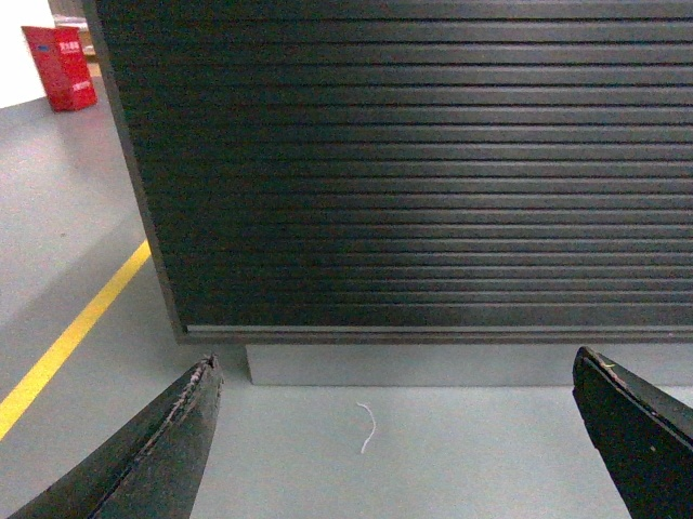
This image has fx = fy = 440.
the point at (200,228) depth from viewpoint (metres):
0.608
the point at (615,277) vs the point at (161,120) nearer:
point at (161,120)
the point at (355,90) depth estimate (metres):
0.514
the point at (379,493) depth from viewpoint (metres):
0.648
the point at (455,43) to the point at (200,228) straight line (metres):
0.406
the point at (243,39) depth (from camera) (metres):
0.487
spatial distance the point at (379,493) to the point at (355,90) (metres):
0.572
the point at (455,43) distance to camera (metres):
0.489
